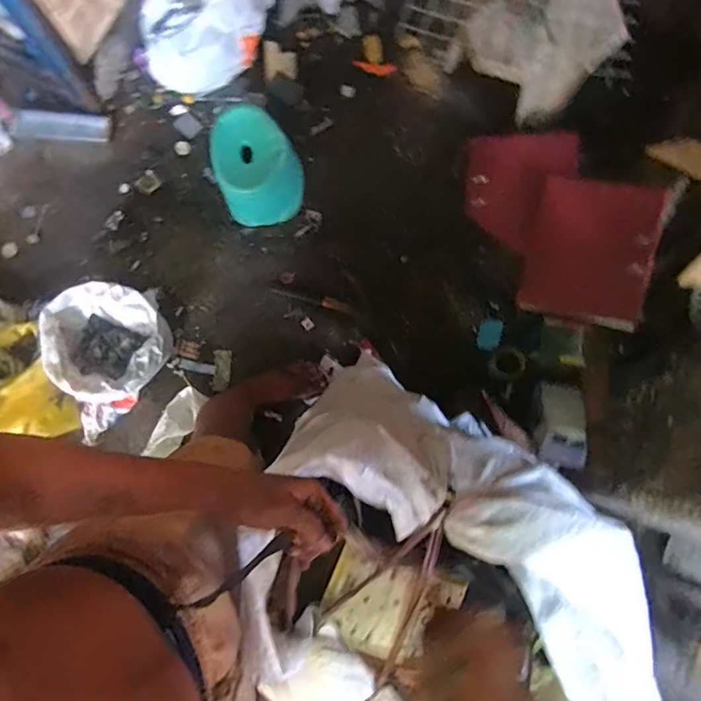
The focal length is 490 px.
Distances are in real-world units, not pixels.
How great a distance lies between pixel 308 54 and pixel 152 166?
577 mm

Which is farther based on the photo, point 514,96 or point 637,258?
point 514,96

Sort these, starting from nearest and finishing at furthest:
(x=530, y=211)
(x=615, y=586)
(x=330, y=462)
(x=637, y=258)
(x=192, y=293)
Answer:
(x=330, y=462) < (x=615, y=586) < (x=637, y=258) < (x=530, y=211) < (x=192, y=293)

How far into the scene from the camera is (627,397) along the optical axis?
1.114m

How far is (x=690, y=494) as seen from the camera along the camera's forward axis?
779 millimetres

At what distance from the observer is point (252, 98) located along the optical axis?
1.491m

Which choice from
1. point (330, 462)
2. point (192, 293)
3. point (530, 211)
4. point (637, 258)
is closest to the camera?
point (330, 462)

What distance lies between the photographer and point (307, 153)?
4.927 ft

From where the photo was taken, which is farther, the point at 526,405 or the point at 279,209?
the point at 279,209

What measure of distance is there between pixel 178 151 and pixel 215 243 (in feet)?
0.969

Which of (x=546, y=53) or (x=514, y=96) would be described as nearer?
(x=546, y=53)

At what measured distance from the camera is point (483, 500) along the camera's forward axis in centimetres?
71.9

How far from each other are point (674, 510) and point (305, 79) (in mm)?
1450

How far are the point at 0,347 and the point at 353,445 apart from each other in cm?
107.7

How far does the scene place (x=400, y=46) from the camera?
1.453 m

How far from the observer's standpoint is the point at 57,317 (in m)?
1.243

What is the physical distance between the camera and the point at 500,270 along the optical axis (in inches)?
51.68

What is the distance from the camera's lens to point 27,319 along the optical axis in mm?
1326

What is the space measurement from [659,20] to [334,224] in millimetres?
1094

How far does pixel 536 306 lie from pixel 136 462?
3.623 feet

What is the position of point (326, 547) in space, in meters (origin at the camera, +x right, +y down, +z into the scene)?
(-0.021, 0.176, 0.439)

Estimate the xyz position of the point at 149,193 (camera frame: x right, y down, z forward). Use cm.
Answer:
(-59.8, -46.8, 146.8)

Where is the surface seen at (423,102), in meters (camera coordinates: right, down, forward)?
(0.215, -0.731, 1.451)
